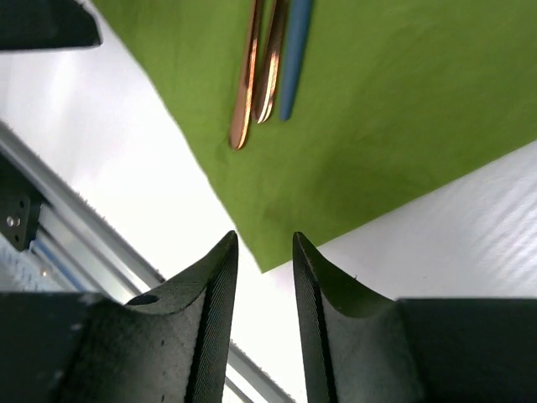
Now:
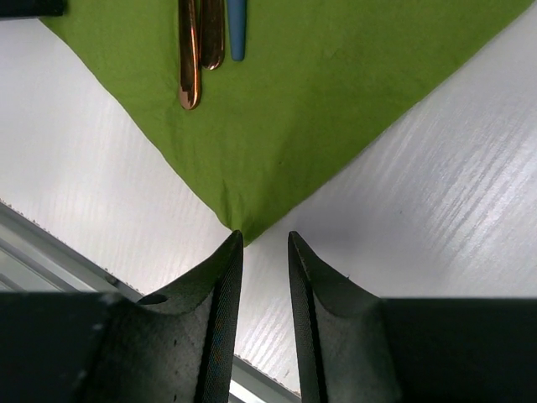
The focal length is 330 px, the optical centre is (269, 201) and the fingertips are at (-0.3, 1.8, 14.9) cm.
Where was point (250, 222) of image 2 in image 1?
[273, 254]
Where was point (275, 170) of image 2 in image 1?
[300, 216]
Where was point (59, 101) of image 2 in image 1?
[132, 117]
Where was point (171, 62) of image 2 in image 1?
[227, 108]
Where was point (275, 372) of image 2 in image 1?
[277, 374]
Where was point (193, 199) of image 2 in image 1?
[229, 224]
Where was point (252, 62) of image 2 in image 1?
[294, 125]
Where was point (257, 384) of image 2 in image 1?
[261, 384]
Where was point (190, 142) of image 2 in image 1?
[233, 177]
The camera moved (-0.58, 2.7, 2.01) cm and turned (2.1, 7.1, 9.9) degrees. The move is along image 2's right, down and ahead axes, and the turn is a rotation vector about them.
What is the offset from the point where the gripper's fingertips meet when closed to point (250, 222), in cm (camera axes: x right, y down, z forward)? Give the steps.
Match in image 1: (273, 254)
Lens distortion: small
Without the rotation = (273, 254) rotated by (-2.1, -7.1, -9.9) degrees = (242, 269)
Parallax in y = 269 − 222 = 47 px
Pixels from centre = 269 − 201 = 68 px
Depth = (focal length × move down − pixels from centre × move ahead) ÷ parallax = (330 × 2.7 − 68 × 2.01) ÷ 47 = (891 − 136.68) ÷ 47 = 754.32 ÷ 47 = 16.0 cm
Right of the camera = (x − centre x) × depth ÷ focal length = (250 − 269) × 16.0 ÷ 330 = -0.9 cm
Down from the camera = (y − centre y) × depth ÷ focal length = (222 − 201) × 16.0 ÷ 330 = 1.0 cm
Offset = (right, down, depth) − fingertips = (-0.9, 1.0, 16.0) − (-0.3, 1.8, 14.9) = (-0.6, -0.8, 1.1) cm
Between the fingers? maybe
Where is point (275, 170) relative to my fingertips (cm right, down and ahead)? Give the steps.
Match in image 1: (300, 216)
Lens distortion: small
Without the rotation = (300, 216) rotated by (-2.1, -7.1, -9.9) degrees = (262, 226)
Parallax in y = 226 − 170 = 56 px
Pixels from centre = 226 − 201 = 25 px
Depth = (focal length × move down − pixels from centre × move ahead) ÷ parallax = (330 × 2.7 − 25 × 2.01) ÷ 56 = (891 − 50.25) ÷ 56 = 840.75 ÷ 56 = 15.0 cm
Right of the camera = (x − centre x) × depth ÷ focal length = (275 − 269) × 15.0 ÷ 330 = 0.3 cm
Down from the camera = (y − centre y) × depth ÷ focal length = (170 − 201) × 15.0 ÷ 330 = -1.4 cm
Offset = (right, down, depth) − fingertips = (0.3, -1.4, 15.0) − (-0.3, 1.8, 14.9) = (0.6, -3.2, 0.1) cm
Between the fingers? no
